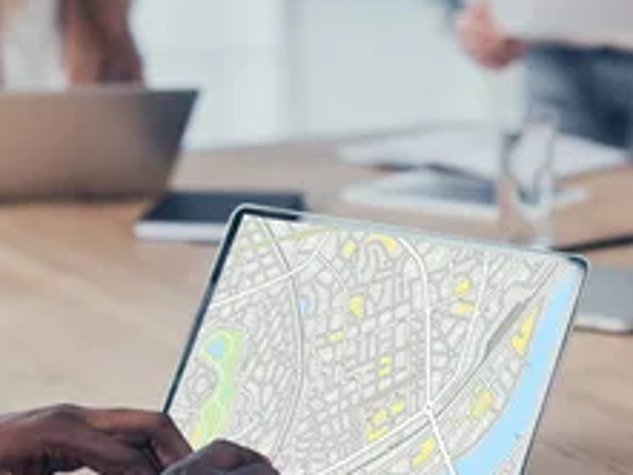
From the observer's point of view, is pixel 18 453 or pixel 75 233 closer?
pixel 18 453

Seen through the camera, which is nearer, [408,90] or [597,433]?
[597,433]

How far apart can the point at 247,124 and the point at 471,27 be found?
1992 mm

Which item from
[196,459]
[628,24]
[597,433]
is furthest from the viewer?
[628,24]

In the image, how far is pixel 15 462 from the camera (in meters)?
1.32

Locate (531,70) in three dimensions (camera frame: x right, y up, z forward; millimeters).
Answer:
(352, 274, 3317)

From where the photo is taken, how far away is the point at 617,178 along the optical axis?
256 centimetres

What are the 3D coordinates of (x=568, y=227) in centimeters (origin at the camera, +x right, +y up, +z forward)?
(28, 1, 226)

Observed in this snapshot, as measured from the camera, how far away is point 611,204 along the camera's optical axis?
2.39 m

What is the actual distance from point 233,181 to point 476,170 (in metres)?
0.31

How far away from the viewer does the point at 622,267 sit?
2017 mm

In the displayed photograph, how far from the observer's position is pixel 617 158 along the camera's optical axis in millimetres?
2668

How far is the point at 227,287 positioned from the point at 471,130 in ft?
4.51

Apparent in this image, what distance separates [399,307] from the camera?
1.36 meters

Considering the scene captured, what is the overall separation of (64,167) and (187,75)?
244 cm

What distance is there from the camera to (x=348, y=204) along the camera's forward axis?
7.82 ft

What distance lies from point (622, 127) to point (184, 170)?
90 cm

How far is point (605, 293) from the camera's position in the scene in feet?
6.25

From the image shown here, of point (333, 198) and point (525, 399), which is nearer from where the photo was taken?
point (525, 399)

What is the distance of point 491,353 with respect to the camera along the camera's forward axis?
4.29 ft

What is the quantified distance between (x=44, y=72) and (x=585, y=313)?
141 cm

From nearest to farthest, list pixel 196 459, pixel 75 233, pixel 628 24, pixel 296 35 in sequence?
pixel 196 459 < pixel 75 233 < pixel 628 24 < pixel 296 35

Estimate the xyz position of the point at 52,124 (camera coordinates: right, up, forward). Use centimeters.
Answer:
(-30, 13, 233)
